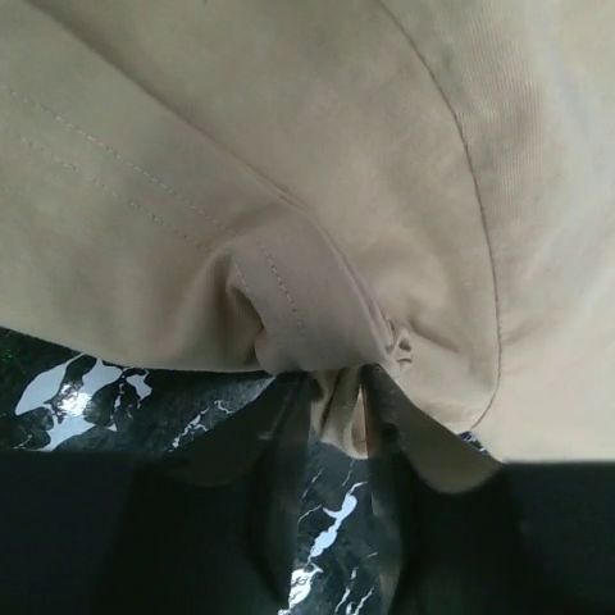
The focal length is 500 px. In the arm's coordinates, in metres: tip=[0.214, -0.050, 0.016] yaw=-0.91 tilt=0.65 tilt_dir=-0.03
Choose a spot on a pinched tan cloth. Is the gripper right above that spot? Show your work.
Pinched tan cloth: at (345, 410)
Going straight down, the gripper lands at: (333, 376)
Error right in the image ≈ 0.001 m
Error up in the image ≈ -0.008 m
Image right, in the arm's axes = (cos(yaw), sin(yaw)) = (cos(-0.91), sin(-0.91)) = (0.614, -0.790)
Image up, in the arm's axes = (-sin(yaw), cos(yaw)) = (0.790, 0.614)
Move = error right × image right + error up × image up = 0.001 × (0.614, -0.790) + (-0.008) × (0.790, 0.614) = (-0.006, -0.006) m
Target = tip + move = (0.214, -0.050) + (-0.006, -0.006) = (0.208, -0.056) m
Length of the move = √((-0.006)² + (-0.006)²) = 0.008 m
Lined up (within 0.02 m)? 0.008 < 0.02, so yes
